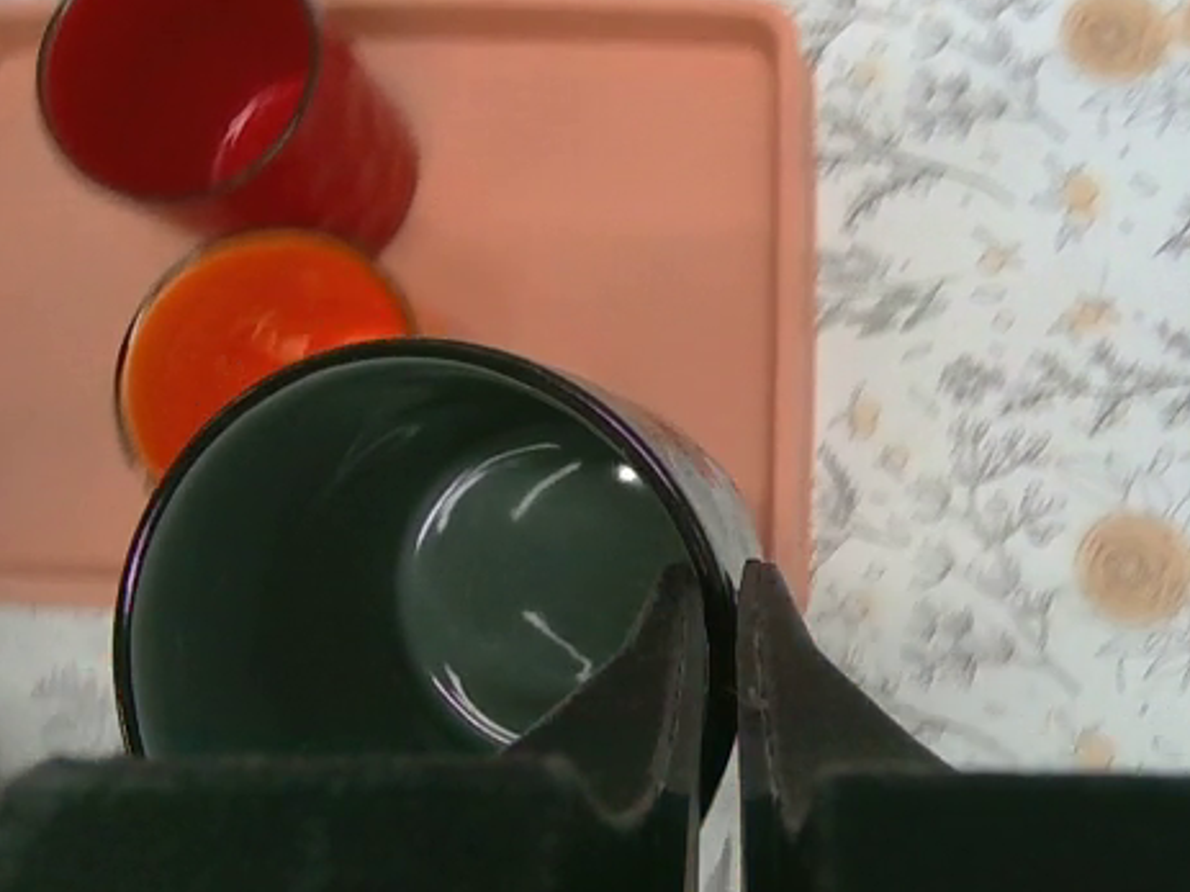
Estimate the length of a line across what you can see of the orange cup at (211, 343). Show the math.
Real size ~ 8.0 cm
Opposite edges: (116, 398), (364, 257)
Size in the image = sqrt((364 - 116)**2 + (398 - 257)**2) = 285 px
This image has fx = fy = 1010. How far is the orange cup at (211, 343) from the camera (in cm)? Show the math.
Distance = focal length * real size / size in the image = 1010 * 8.0 / 285 = 28.4 cm
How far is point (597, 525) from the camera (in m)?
0.194
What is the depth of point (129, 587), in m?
0.143
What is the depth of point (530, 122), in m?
0.378
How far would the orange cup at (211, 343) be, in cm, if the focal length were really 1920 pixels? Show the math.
Distance = focal length * real size / size in the image = 1920 * 8.0 / 285 = 53.9 cm
